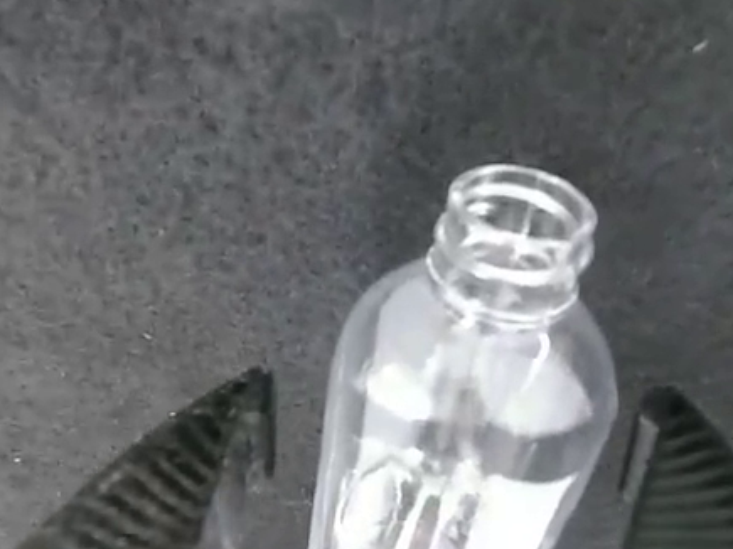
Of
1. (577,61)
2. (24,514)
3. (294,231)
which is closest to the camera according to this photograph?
(577,61)

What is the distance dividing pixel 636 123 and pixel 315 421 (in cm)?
8.2

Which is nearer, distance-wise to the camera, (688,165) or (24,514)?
(688,165)

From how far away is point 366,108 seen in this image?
0.112 metres

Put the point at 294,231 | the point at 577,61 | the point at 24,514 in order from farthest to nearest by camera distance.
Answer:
1. the point at 24,514
2. the point at 294,231
3. the point at 577,61

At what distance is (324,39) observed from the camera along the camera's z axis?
107mm

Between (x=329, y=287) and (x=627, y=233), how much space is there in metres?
0.049

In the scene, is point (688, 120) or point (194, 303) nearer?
point (688, 120)

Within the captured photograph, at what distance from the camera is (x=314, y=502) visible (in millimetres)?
161

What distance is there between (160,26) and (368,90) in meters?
0.031

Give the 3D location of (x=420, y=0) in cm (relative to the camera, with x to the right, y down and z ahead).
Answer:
(0.7, -3.6, 10.2)

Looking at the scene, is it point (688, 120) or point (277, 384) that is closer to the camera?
point (688, 120)

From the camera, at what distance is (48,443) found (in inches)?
6.73

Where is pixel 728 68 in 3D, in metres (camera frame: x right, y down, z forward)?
(0.047, -0.027, 0.102)

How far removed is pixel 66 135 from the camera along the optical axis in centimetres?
12.2

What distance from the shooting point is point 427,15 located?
0.339 feet

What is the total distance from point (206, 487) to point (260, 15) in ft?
0.212

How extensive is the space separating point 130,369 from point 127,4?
2.91 inches

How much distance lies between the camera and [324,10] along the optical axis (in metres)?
0.105

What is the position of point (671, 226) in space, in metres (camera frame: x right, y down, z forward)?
(0.045, -0.007, 0.116)

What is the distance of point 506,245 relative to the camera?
106mm

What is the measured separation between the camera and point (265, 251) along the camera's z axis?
13.0 cm

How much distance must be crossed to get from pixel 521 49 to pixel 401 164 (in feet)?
0.078
